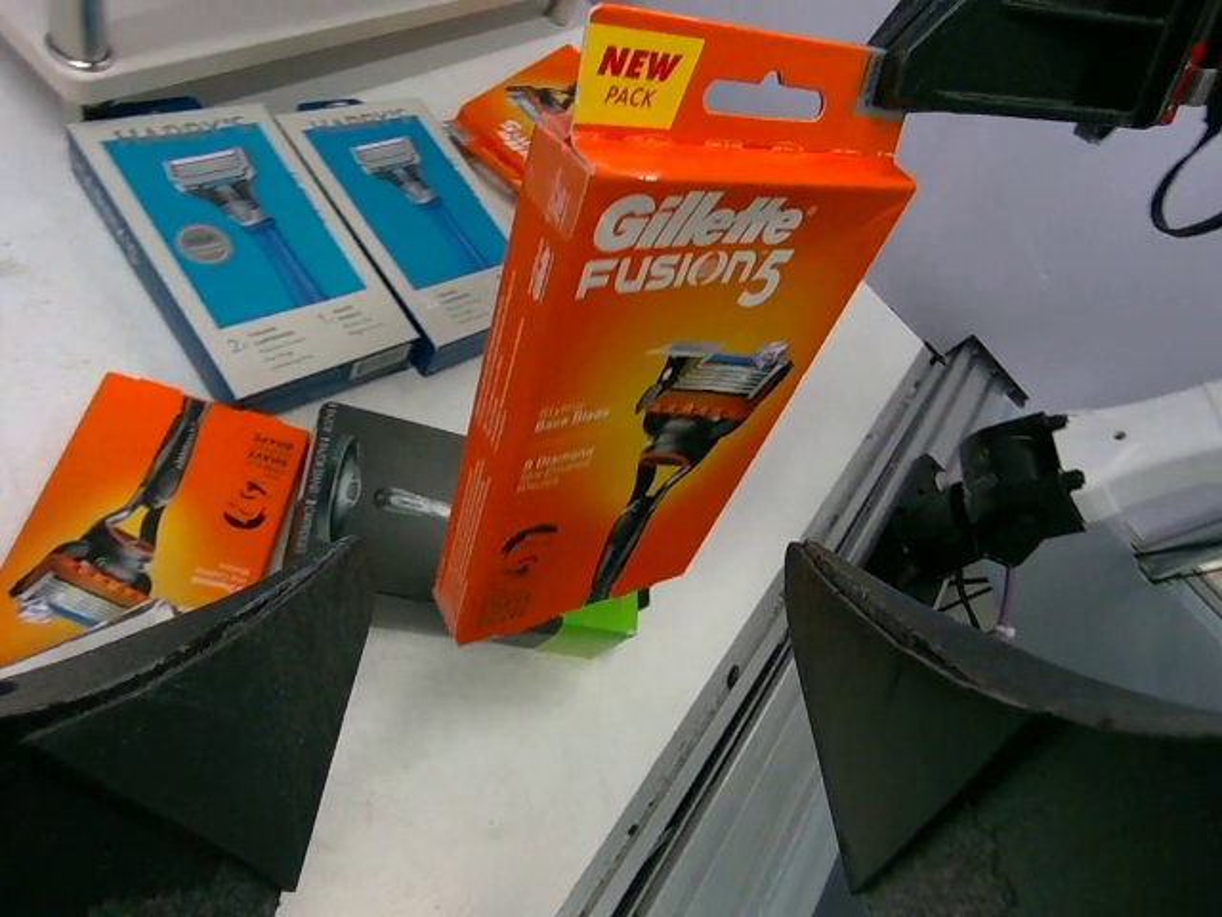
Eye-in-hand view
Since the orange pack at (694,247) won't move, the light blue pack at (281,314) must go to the right in the image to meet it.
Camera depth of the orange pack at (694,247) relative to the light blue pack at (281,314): closer.
